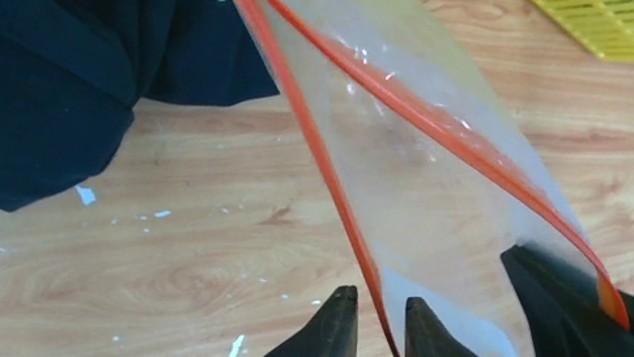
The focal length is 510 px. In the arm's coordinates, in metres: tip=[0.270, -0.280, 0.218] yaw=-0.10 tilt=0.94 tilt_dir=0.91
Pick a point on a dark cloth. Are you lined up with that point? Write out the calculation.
Dark cloth: pixel (60, 54)
Spot straight below the gripper: (188, 236)
Error right in the picture ≈ -0.069 m
Error up in the picture ≈ 0.081 m
Picture right, in the arm's axes = (cos(yaw), sin(yaw)) = (cos(-0.10), sin(-0.10)) = (0.995, -0.100)
Picture up, in the arm's axes = (-sin(yaw), cos(yaw)) = (0.100, 0.995)
Move = error right * picture right + error up * picture up = -0.069 * (0.995, -0.100) + 0.081 * (0.100, 0.995) = (-0.061, 0.087) m
Target = tip + move = (0.270, -0.280) + (-0.061, 0.087) = (0.209, -0.193) m
Length of the move = sqrt((-0.061)^2 + 0.087^2) = 0.106 m
Lined up (within 0.02 m)? 0.106 >= 0.02, so no
